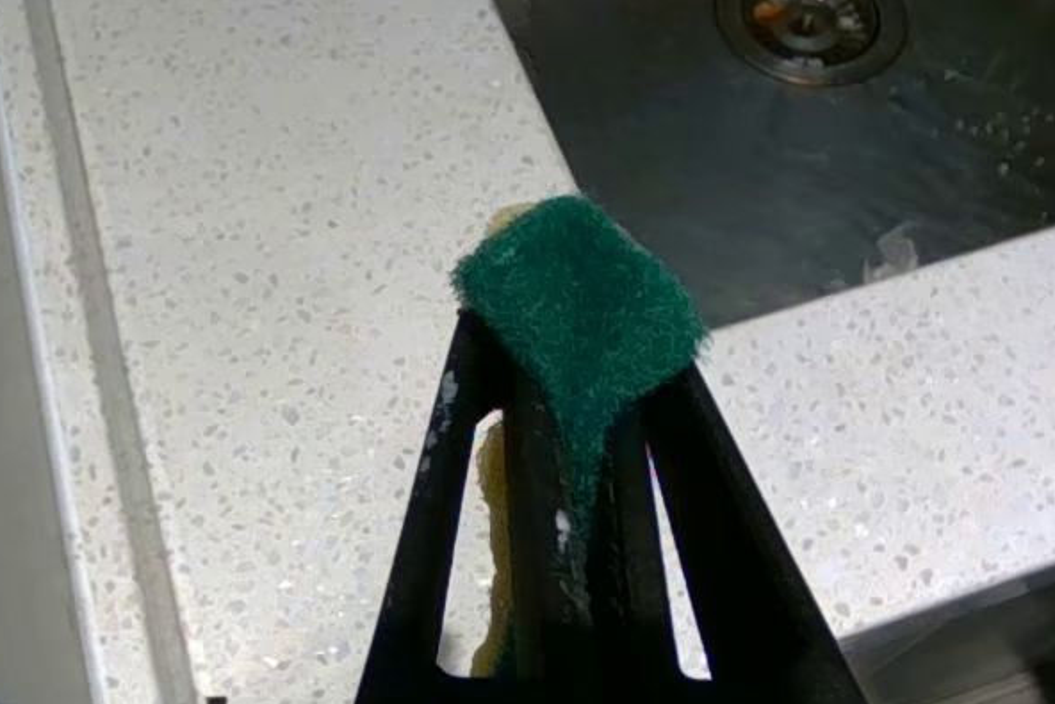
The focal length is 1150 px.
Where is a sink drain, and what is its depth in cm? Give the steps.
Pixel: (811, 4)
Edge pixels: (717, 13), (902, 13)
Size in the image = 902 - 717 = 185 px
Physical size: about 11.7 cm
Distance from the camera = focal length * physical size / size in the image = 1150 * 11.7 / 185 = 72.7 cm
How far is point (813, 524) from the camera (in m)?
0.330
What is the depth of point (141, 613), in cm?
27.9
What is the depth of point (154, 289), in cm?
34.9
